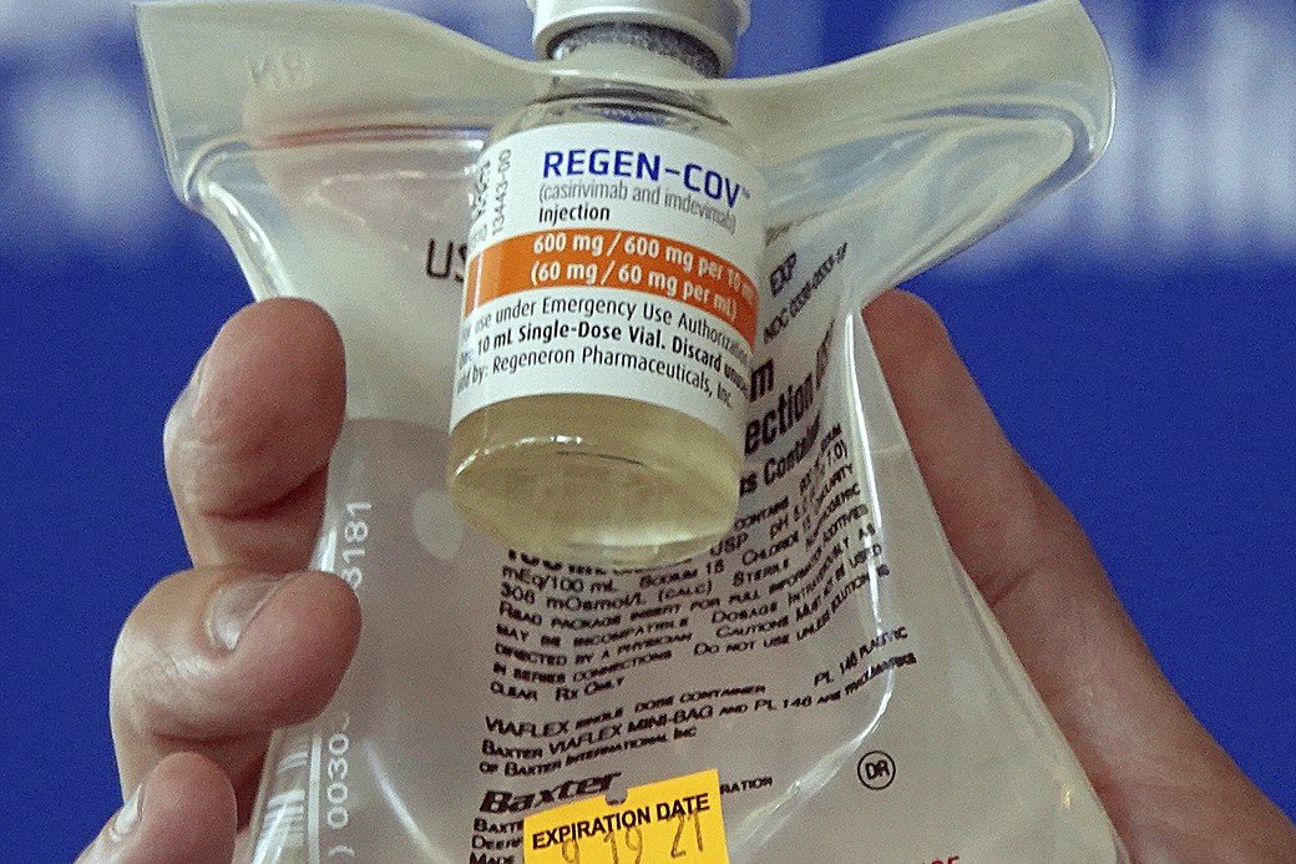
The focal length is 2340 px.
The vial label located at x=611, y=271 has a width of 3cm.
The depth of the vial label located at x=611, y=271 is 21cm.
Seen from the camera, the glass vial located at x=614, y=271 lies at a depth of 21cm.
